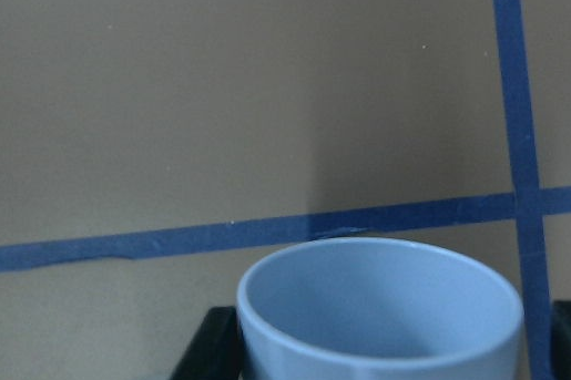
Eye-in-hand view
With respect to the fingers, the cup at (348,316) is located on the left.
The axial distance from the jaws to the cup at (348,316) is 8 millimetres.
